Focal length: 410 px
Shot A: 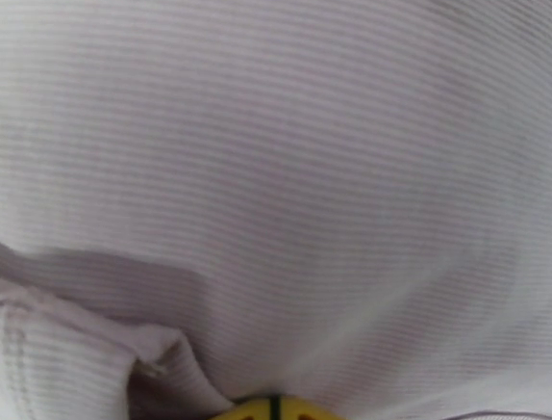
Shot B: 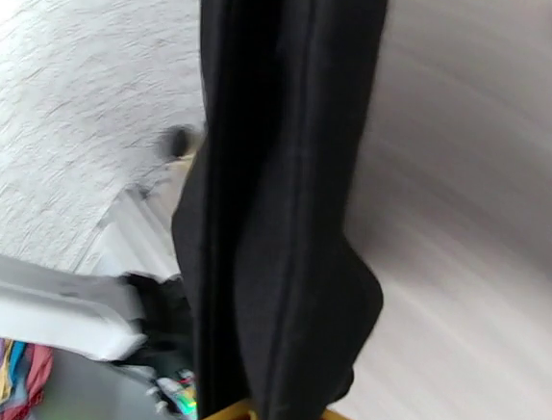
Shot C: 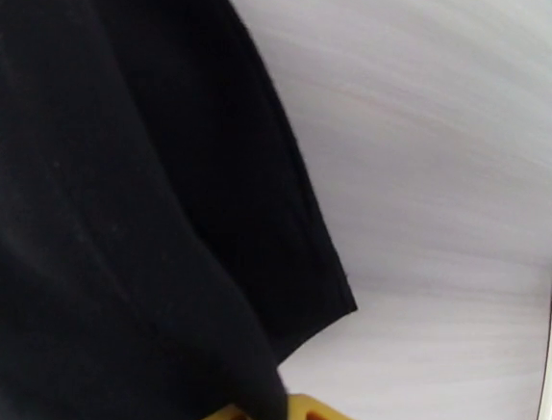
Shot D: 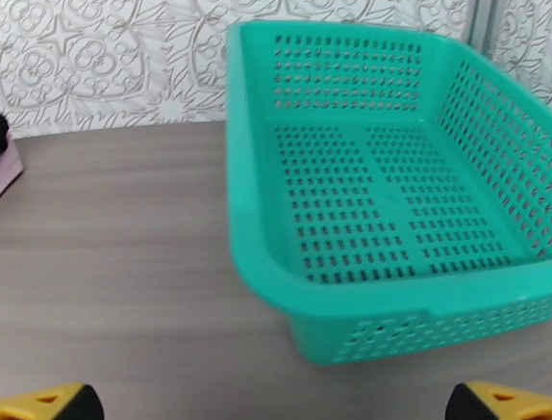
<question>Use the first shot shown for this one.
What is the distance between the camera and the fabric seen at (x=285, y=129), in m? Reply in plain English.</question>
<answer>Around 0.066 m.</answer>
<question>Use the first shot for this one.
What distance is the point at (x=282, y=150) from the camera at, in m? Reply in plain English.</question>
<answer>Roughly 0.067 m.</answer>
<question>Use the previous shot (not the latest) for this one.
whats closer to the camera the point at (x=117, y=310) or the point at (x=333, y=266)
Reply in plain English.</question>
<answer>Pretty sure it's the point at (x=117, y=310).</answer>
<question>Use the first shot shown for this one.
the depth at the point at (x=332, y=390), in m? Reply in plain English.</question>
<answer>I'd say 0.090 m.</answer>
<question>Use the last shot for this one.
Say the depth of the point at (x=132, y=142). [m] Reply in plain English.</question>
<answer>Its depth is about 0.390 m.</answer>
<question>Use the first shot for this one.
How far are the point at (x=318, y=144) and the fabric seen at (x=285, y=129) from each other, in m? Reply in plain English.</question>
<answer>About 0.006 m apart.</answer>
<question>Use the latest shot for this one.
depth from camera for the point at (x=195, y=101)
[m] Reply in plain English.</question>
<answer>Roughly 0.438 m.</answer>
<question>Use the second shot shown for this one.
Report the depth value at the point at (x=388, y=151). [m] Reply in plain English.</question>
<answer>0.424 m from the camera.</answer>
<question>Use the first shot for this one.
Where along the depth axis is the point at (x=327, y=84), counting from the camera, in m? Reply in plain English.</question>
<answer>0.064 m.</answer>
